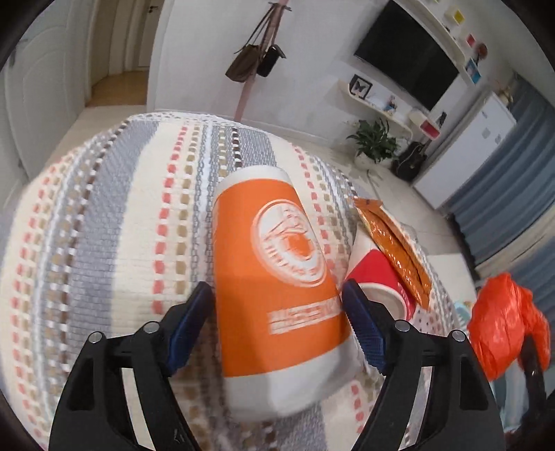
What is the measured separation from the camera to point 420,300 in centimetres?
13.3

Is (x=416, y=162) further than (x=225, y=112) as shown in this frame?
Yes

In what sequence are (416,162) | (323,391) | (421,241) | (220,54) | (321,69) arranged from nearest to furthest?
1. (323,391)
2. (220,54)
3. (321,69)
4. (421,241)
5. (416,162)

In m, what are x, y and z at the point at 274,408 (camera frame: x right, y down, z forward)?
(-0.001, 0.074, 0.065)

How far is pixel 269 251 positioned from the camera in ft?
0.319

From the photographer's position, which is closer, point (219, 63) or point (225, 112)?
point (219, 63)

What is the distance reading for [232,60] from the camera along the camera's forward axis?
42.94 inches

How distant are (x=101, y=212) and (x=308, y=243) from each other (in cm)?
14.1

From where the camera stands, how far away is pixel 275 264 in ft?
0.311

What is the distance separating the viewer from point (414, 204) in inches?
80.18

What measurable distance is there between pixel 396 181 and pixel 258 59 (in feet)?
6.516

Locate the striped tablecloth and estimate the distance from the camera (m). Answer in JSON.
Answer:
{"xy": [103, 215], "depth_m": 0.112}

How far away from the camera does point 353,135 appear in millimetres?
1726

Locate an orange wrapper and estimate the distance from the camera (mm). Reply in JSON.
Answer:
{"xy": [392, 243], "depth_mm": 152}

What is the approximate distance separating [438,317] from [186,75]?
172.7 cm

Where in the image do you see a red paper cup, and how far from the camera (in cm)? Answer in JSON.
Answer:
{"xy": [382, 281], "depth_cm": 12.5}

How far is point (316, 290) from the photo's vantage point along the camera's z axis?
9.7cm

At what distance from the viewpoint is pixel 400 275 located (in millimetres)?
135

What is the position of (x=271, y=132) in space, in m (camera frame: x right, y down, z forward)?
(-0.055, -0.825, 1.674)

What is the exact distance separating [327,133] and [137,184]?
1.923m
